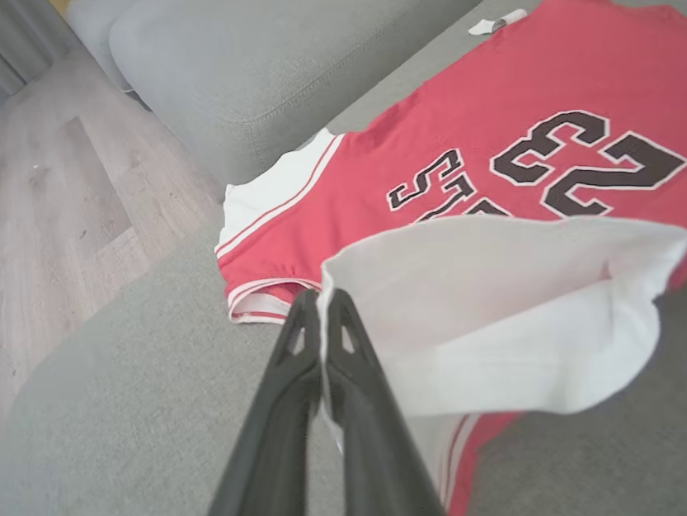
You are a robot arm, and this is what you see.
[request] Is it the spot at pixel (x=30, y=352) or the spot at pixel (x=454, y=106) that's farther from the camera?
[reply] The spot at pixel (x=30, y=352) is further.
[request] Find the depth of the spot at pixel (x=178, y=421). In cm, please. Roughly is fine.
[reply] Estimated at 26 centimetres.
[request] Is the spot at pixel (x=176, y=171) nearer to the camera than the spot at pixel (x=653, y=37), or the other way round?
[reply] the spot at pixel (x=653, y=37)
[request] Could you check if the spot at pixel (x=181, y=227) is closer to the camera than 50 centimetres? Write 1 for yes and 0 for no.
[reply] 0
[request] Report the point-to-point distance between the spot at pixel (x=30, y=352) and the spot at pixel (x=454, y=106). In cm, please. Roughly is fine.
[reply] About 113 centimetres.
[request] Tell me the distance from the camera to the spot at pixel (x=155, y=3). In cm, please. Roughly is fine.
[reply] 109 centimetres.
